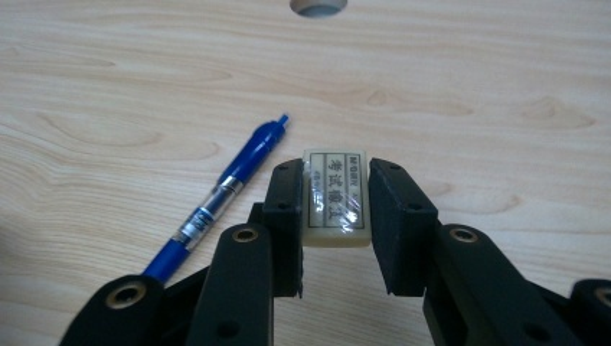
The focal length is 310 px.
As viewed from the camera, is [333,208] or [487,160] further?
[487,160]

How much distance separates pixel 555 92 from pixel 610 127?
1.36 inches

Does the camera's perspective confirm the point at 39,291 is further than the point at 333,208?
Yes

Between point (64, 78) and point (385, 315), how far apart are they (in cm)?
27.7

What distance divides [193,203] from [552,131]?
210 mm

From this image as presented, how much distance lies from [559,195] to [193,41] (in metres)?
0.267

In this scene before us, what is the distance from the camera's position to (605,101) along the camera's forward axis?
189 millimetres

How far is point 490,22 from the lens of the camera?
0.237 m

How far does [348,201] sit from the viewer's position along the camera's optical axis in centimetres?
10.3

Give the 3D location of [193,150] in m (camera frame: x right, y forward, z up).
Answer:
(-0.068, 0.191, 0.014)

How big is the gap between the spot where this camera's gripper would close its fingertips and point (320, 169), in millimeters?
10

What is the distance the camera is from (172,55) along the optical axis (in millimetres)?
244

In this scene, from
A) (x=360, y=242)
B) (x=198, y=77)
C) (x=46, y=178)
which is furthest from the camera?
(x=198, y=77)

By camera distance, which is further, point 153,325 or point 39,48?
point 39,48

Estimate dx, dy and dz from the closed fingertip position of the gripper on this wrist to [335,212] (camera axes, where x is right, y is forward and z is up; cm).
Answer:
(0.1, -1.3, -0.4)

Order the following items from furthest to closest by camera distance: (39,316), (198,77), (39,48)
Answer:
1. (39,48)
2. (198,77)
3. (39,316)

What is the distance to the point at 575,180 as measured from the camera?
0.163 meters

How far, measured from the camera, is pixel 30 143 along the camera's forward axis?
0.204m

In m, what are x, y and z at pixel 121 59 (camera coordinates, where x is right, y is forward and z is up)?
(-0.144, 0.245, 0.090)

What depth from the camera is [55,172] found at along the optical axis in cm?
19.0

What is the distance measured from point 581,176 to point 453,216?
7.5 cm

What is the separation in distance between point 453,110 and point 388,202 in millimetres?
139

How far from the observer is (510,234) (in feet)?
0.494

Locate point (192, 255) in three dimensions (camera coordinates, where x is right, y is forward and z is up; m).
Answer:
(-0.056, 0.156, -0.041)

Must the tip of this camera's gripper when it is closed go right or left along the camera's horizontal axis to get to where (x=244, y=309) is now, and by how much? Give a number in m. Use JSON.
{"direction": "left", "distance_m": 0.019}

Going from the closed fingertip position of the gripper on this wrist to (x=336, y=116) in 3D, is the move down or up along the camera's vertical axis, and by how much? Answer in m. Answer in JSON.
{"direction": "up", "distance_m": 0.045}

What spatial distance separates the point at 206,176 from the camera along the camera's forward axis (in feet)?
0.592
